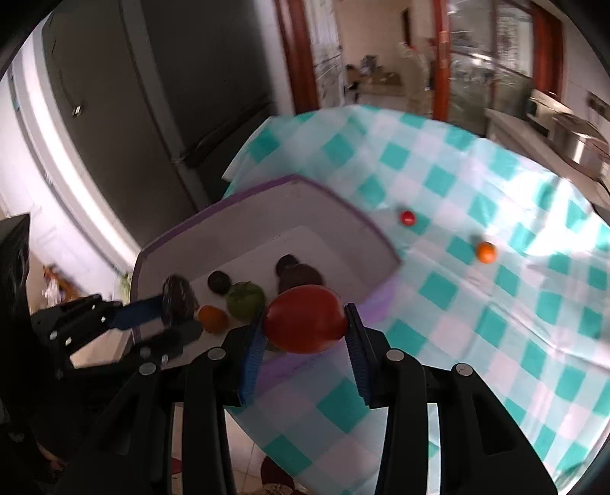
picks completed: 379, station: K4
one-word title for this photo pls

Sorting

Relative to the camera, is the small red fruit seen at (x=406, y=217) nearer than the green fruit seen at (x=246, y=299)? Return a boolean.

false

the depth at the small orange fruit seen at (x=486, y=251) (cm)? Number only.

32.8

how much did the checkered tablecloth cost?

can't tell from the photo

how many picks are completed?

379 picks

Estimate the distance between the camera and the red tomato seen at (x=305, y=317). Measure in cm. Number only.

9.8

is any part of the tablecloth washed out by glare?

Yes, there's bright glare on the right side of the tablecloth.

